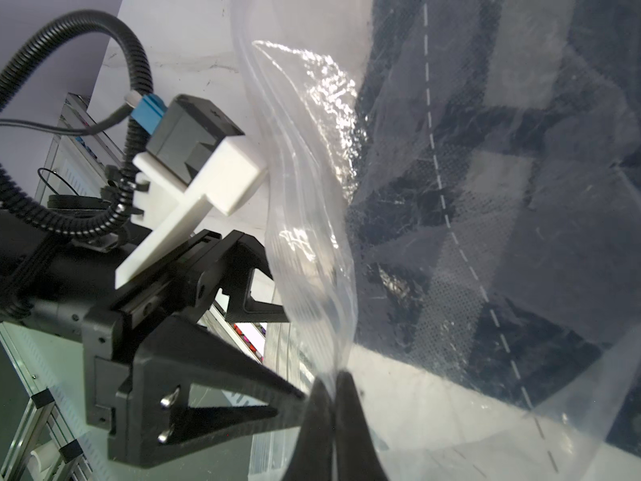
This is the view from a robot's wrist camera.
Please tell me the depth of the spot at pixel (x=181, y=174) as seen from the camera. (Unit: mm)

Around 128 millimeters

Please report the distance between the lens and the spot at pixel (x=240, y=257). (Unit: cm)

Around 20 centimeters

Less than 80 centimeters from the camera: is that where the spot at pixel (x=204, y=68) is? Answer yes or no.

Yes

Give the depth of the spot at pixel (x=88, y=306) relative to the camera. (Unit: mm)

Around 141 millimeters

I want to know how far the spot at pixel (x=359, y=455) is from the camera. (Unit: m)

Around 0.06 meters

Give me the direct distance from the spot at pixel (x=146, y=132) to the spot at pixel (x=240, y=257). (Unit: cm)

Around 9 centimeters

